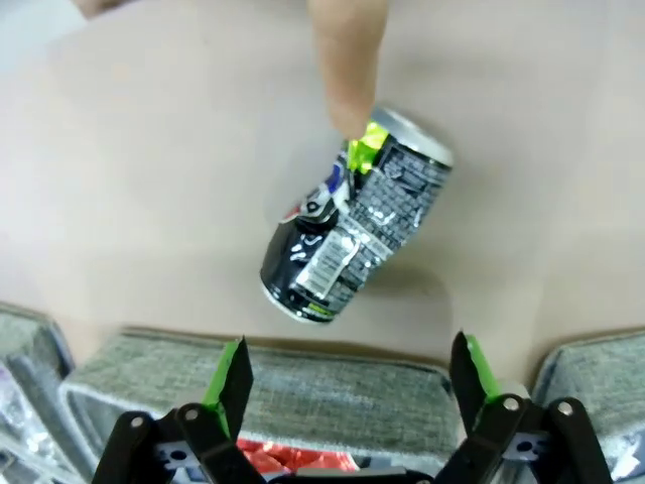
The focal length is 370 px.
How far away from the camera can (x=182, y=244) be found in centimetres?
24.4

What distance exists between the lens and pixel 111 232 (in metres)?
0.255

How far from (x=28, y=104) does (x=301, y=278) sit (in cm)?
29.4

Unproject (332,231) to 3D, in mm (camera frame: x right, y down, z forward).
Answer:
(6, -9, 177)

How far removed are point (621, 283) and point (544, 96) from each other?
0.134 m

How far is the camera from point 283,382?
21.9 centimetres

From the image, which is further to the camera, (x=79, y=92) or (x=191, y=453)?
(x=79, y=92)

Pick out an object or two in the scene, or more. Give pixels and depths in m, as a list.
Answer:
- table (151,180): 0.234 m
- crushed black can (352,217): 0.174 m

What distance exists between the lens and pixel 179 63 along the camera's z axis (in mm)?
204

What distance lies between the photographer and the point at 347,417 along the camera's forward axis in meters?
0.189

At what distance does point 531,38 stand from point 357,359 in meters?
0.226

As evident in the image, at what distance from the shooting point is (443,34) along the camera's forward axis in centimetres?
17.0

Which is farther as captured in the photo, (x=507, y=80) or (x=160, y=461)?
(x=507, y=80)

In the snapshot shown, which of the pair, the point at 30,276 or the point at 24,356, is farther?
the point at 30,276

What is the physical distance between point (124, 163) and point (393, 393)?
23.6 cm

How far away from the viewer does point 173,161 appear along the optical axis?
8.92 inches

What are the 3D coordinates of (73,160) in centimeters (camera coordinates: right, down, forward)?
(-19.6, -7.1, 24.4)

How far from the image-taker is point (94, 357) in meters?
0.242
